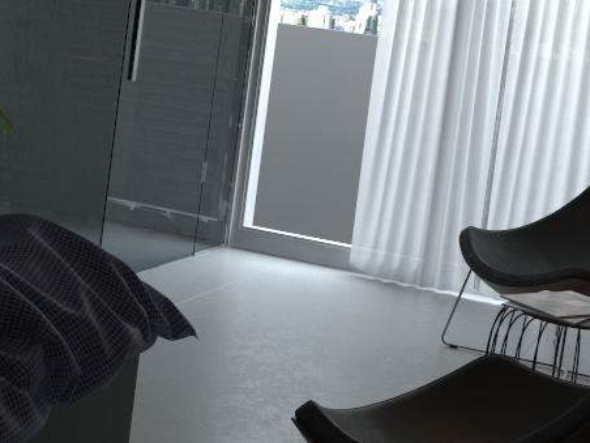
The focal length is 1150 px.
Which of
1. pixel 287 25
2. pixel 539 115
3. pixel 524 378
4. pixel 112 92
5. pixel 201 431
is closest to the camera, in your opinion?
pixel 524 378

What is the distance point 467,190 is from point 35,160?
1.88 m

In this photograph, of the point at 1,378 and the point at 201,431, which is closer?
the point at 1,378

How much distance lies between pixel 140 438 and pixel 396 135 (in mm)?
2499

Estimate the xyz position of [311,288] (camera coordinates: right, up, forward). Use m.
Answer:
(0.07, -0.29, 5.10)

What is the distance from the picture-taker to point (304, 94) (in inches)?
220

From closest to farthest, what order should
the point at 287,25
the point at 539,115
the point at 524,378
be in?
the point at 524,378, the point at 539,115, the point at 287,25

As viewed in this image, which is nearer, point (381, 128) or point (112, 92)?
point (112, 92)

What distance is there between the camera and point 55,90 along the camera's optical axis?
183 inches

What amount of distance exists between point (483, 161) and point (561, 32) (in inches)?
26.9

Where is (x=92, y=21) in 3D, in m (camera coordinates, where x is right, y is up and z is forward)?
(-0.80, 0.79, 4.55)

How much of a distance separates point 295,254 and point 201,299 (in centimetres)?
105

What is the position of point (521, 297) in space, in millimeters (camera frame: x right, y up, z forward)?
(646, -214, 3302)

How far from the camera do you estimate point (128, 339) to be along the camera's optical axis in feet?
7.94

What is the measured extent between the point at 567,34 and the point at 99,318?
3.20m

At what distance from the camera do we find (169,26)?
15.8 feet

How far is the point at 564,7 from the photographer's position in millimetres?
4924

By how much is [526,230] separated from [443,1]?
4.06ft

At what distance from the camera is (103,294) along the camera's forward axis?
249 cm

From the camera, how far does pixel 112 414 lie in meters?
2.77

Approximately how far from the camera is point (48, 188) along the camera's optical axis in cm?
471

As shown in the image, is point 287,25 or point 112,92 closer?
point 112,92

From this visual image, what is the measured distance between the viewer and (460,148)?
519 centimetres
